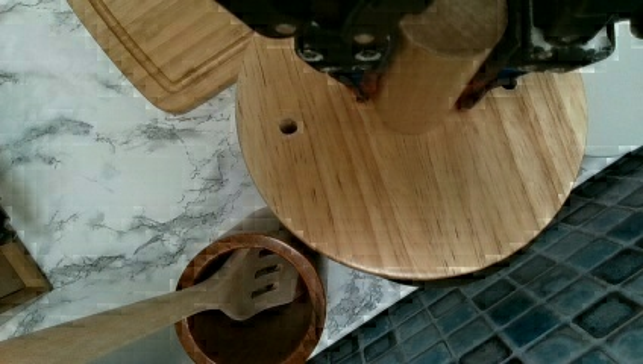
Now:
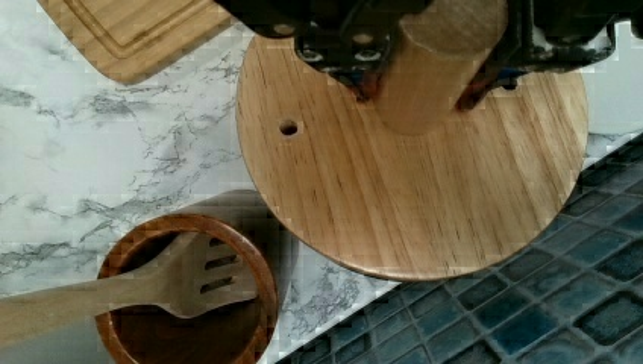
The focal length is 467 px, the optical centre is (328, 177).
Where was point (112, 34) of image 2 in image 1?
[164, 70]
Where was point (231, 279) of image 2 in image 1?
[273, 286]
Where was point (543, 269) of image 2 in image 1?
[547, 273]
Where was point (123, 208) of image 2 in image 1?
[173, 223]
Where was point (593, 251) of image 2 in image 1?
[590, 257]
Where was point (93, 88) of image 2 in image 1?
[145, 118]
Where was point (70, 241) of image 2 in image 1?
[125, 254]
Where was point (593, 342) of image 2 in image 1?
[589, 335]
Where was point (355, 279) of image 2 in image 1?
[379, 284]
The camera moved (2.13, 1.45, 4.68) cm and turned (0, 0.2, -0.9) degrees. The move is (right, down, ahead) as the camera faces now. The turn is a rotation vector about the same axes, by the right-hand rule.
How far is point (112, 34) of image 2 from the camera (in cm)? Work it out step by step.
Same point in image 1: (164, 70)
Lens distortion: small
Without the rotation = (164, 70) rotated by (0, -0.2, 0.9) degrees = (164, 67)
Parallax in x = 164 − 112 = 52 px
Pixels from centre = 164 − 328 = -164 px
Depth = (focal length × move right − pixels from centre × move ahead) / parallax = (467 × 2.13 − (-164) × 4.68) / 52 = (994.71 − (-767.52)) / 52 = 1762.23 / 52 = 33.9 cm
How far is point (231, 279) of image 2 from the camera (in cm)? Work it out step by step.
Same point in image 1: (273, 286)
Lens distortion: small
Without the rotation = (273, 286) rotated by (0, -0.2, 0.9) degrees = (270, 285)
Parallax in x = 270 − 231 = 39 px
Pixels from centre = 270 − 328 = -58 px
Depth = (focal length × move right − pixels from centre × move ahead) / parallax = (467 × 2.13 − (-58) × 4.68) / 39 = (994.71 − (-271.44)) / 39 = 1266.15 / 39 = 32.5 cm
